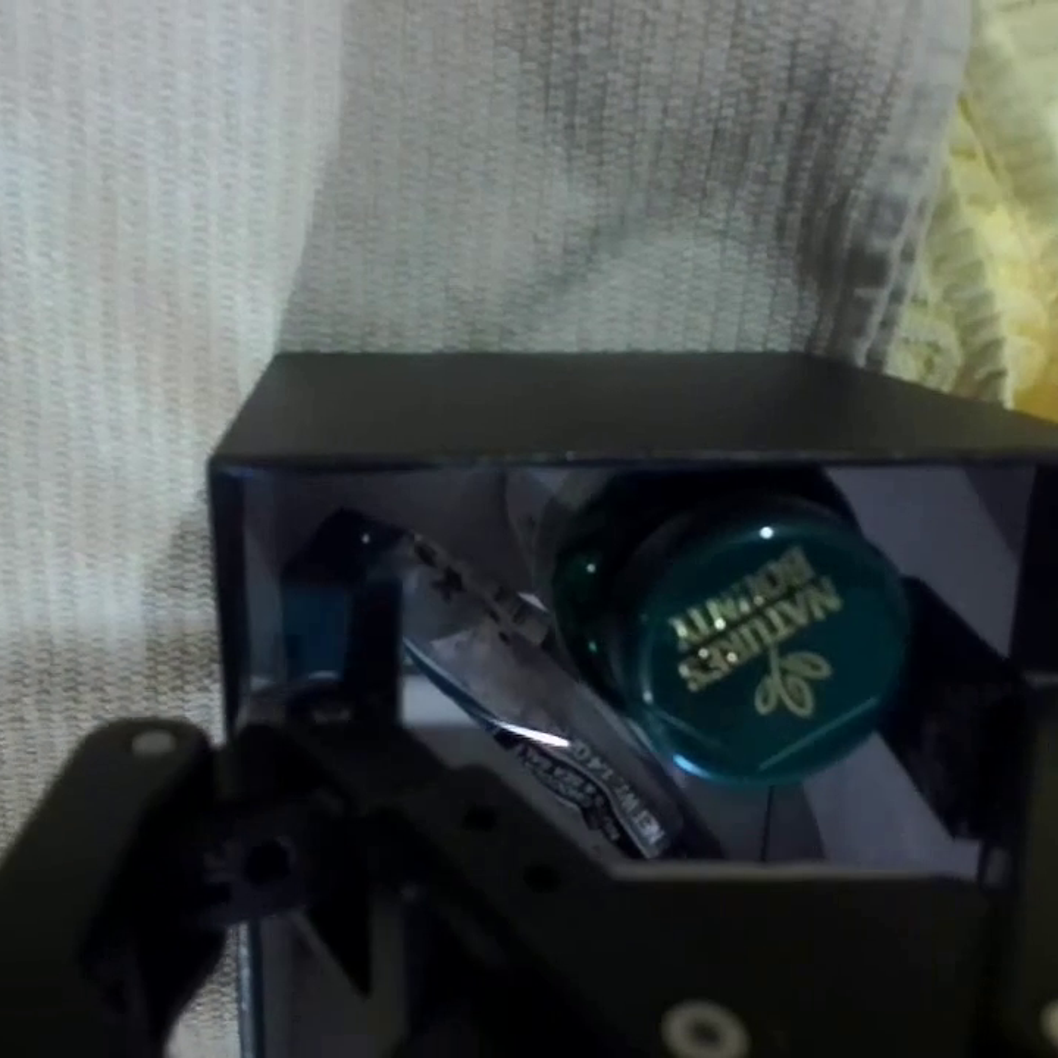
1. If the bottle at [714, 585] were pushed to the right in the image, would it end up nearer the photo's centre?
no
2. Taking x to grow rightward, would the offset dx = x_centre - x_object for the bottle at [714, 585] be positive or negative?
negative
